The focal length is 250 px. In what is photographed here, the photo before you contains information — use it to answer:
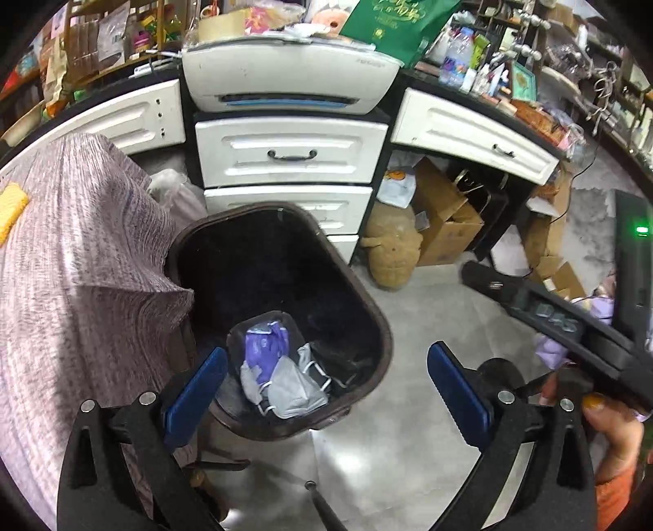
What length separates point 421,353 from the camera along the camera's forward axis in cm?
82.2

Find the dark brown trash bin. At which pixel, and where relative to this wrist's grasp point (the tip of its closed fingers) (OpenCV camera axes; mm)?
[367, 302], offset (45, -3, 149)

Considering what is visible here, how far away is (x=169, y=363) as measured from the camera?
0.649 feet

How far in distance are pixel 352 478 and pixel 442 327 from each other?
2.106ft

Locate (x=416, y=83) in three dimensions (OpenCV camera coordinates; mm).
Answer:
(192, -414, 404)

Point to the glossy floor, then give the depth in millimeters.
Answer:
[326, 445], 608 millimeters

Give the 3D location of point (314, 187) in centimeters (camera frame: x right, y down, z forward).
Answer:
(-3.4, -21.5, 59.6)

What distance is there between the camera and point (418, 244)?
854mm

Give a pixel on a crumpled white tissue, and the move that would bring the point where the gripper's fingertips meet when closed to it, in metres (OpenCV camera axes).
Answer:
[292,387], offset (-0.062, 0.165, 0.278)

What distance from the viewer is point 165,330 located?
200mm

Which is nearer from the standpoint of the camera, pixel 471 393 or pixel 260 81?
pixel 471 393

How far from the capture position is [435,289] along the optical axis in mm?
1002

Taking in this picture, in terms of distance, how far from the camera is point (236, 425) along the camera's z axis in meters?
0.182

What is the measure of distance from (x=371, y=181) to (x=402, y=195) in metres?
0.262

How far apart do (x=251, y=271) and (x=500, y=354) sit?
1.031m

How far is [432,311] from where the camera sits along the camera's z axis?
93.4 cm

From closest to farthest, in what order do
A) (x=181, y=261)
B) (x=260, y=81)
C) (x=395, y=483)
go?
(x=181, y=261), (x=260, y=81), (x=395, y=483)

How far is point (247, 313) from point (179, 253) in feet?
0.888

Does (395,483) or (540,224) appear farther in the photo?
(540,224)

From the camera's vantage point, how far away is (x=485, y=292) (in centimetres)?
13.2
